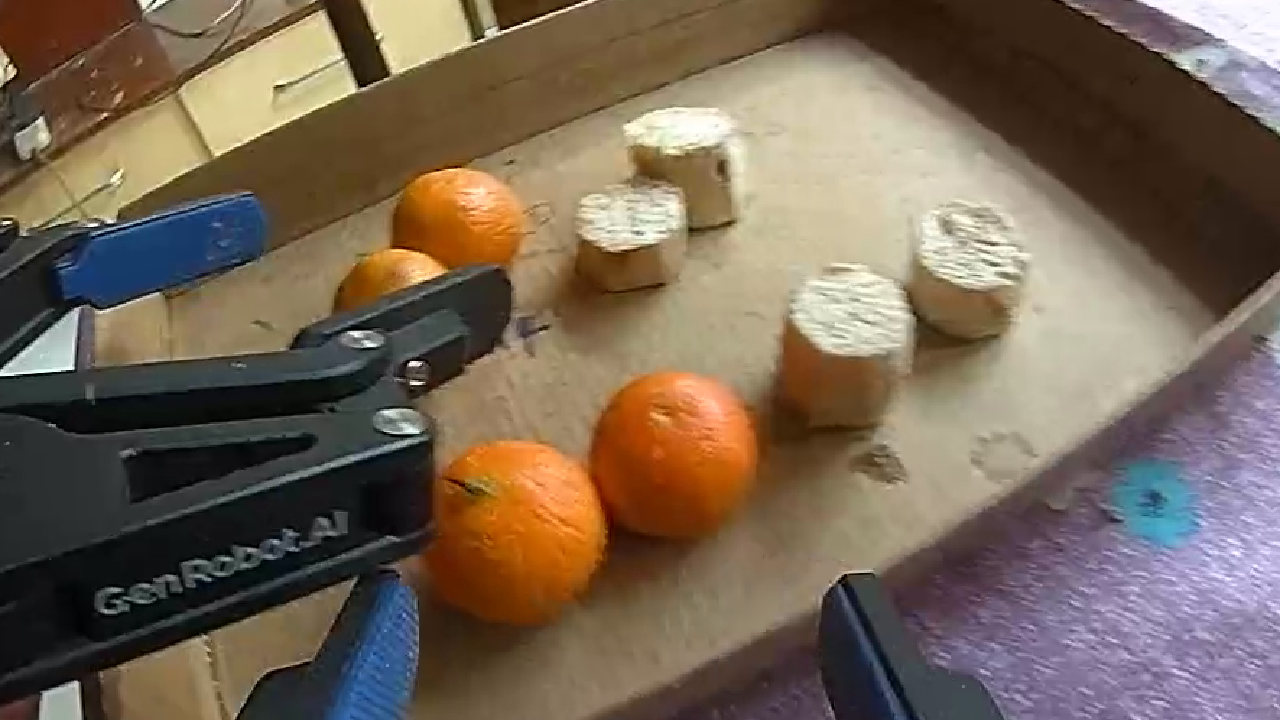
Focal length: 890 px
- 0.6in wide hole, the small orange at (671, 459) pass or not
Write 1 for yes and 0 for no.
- 0
